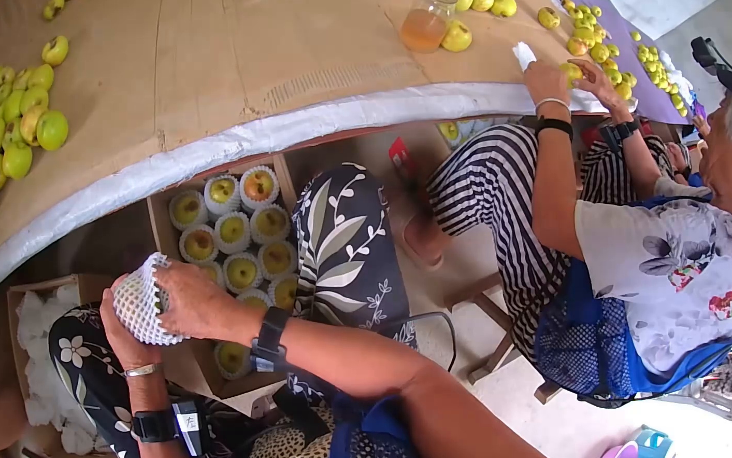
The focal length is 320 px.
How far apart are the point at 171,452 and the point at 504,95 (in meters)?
0.736

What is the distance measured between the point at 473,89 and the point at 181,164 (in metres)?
0.473

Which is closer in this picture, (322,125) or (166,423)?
(166,423)

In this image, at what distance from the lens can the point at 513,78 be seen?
53.0 centimetres

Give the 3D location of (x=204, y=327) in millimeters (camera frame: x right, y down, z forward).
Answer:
(-164, 95, 280)

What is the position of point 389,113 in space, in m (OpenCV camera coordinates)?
(0.031, -0.165, 0.434)

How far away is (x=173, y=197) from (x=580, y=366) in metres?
0.833

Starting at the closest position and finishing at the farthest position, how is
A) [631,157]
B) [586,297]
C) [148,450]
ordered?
[148,450] < [586,297] < [631,157]

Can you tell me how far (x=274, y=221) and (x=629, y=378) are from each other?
70.0 cm

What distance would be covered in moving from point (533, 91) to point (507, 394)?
0.838m

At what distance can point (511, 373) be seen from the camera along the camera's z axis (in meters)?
0.833

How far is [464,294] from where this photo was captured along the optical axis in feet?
2.675

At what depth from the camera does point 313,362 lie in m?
0.299

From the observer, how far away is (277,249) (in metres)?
0.605

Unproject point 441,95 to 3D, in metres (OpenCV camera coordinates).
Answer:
(0.115, -0.213, 0.462)

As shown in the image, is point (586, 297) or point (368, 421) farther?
point (586, 297)

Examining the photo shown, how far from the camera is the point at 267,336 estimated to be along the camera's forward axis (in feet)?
0.932

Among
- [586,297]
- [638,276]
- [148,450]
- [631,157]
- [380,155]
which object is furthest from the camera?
[380,155]

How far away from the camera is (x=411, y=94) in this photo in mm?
446

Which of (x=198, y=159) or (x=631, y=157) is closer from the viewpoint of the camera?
(x=198, y=159)

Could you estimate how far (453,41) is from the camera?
0.472 metres

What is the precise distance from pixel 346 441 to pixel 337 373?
75mm

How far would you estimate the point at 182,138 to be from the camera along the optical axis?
0.347 m
